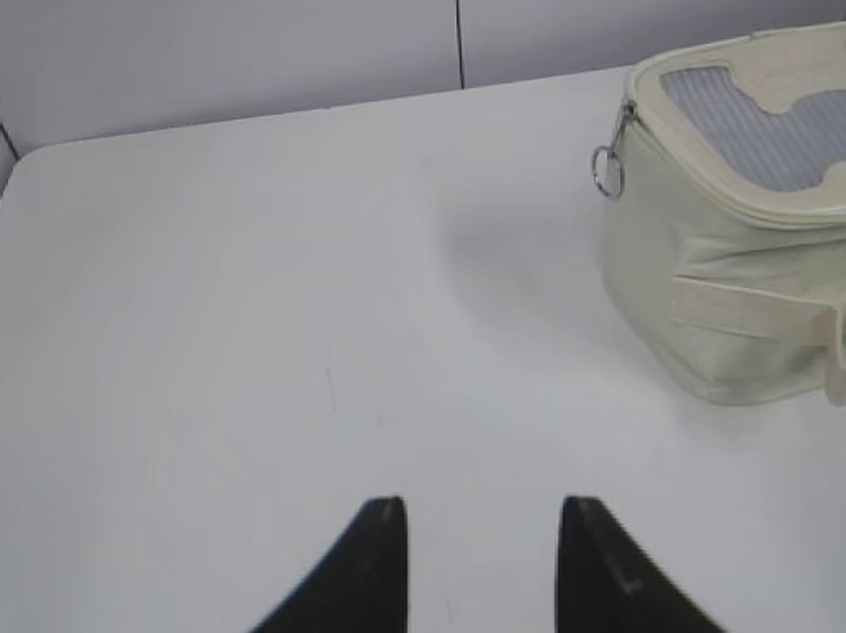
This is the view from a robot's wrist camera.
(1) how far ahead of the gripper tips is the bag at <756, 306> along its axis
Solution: Around 266 mm
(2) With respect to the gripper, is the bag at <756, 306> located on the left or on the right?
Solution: Right
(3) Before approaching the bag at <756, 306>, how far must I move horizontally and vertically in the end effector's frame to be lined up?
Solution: Right 137 mm; down 54 mm
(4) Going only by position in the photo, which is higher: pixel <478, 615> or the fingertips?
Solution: The fingertips
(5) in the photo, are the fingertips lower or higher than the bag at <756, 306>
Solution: Lower
